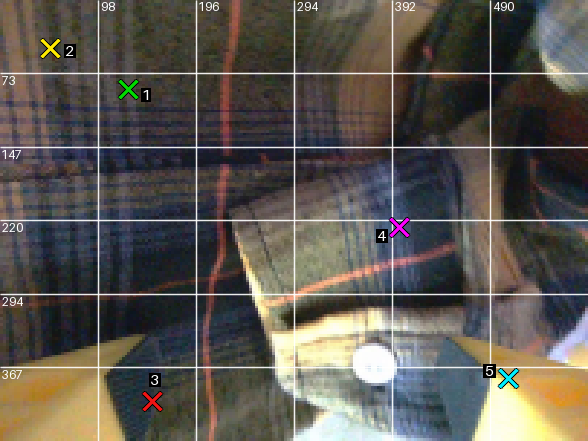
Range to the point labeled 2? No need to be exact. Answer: It's about 69 millimeters away.
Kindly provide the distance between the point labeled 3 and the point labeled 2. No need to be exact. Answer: The distance is about 81 millimeters.
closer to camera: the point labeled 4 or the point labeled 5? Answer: The point labeled 5.
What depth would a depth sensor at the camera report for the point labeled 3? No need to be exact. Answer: The depth is 88 millimeters.
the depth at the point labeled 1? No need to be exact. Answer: 79 millimeters.
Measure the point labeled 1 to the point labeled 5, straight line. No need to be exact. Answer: About 98 millimeters apart.
